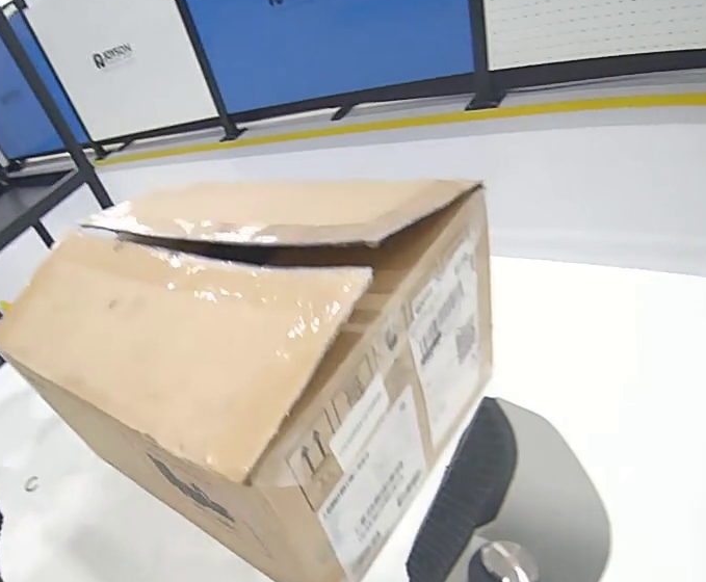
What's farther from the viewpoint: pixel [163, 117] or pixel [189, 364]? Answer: pixel [163, 117]
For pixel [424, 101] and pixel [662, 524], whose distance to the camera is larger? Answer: pixel [424, 101]
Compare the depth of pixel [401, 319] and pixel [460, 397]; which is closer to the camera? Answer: pixel [401, 319]
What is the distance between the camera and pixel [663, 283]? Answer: 457 mm
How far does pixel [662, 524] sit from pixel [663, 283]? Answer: 213 mm
